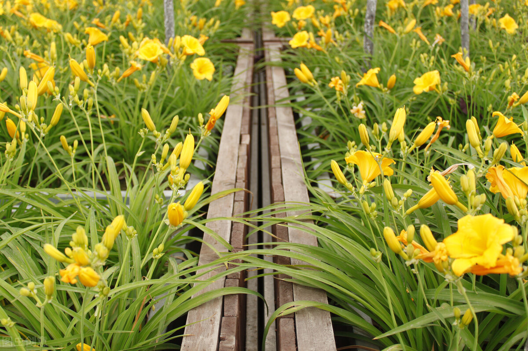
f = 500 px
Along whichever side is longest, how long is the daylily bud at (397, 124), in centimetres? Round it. Estimated 5cm.
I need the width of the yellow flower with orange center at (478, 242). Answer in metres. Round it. Something like 0.06m.
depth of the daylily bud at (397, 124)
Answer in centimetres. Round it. The depth is 66cm.
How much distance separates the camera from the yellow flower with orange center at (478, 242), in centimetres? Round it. Its depth is about 49cm.
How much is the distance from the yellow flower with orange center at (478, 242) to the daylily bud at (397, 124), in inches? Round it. It's about 9in.
